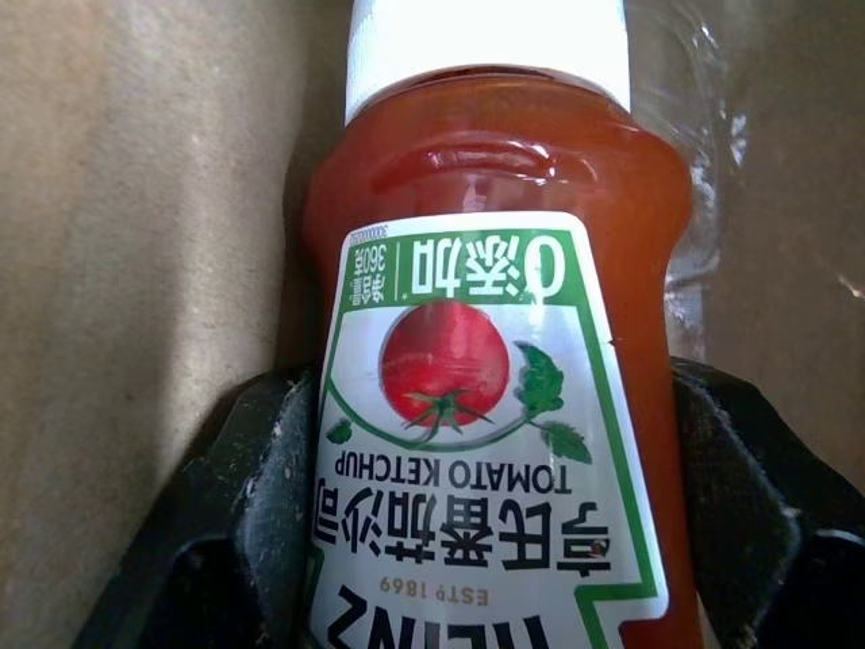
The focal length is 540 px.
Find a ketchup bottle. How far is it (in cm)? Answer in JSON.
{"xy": [492, 391], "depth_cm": 6.7}
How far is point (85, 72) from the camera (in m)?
0.073
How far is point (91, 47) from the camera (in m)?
0.074
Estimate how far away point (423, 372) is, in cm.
6.9
